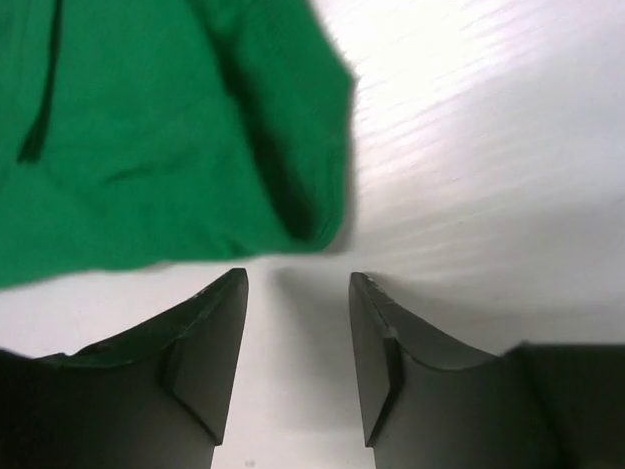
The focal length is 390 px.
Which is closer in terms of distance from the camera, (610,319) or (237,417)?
(610,319)

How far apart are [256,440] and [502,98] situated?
7.11 inches

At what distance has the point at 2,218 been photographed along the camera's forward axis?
23.5 cm

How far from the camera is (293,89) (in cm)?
14.6

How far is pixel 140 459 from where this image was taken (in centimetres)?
6.7

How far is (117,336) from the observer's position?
0.284 feet

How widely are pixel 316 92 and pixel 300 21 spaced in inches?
1.00

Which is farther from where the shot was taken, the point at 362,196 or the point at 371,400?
the point at 362,196

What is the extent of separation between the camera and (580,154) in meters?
0.117

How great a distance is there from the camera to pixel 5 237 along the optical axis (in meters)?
0.237

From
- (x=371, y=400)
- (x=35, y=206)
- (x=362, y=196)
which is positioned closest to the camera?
(x=371, y=400)

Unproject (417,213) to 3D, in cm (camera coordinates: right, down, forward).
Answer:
(3.7, -0.7, 13.9)

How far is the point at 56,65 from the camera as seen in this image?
0.627 ft

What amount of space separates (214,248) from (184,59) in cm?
7.9

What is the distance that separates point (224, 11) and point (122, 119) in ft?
0.229

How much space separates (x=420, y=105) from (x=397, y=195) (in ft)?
0.103

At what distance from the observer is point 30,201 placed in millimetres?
220

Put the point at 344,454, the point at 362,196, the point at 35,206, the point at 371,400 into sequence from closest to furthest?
the point at 371,400 → the point at 362,196 → the point at 344,454 → the point at 35,206

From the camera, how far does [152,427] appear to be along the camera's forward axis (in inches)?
2.60

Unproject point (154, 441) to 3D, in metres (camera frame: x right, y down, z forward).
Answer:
(-0.028, 0.037, 0.069)

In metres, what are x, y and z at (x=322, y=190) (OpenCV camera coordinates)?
(0.004, -0.017, 0.149)

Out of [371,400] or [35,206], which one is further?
[35,206]

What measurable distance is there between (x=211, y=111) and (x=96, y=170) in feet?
0.251
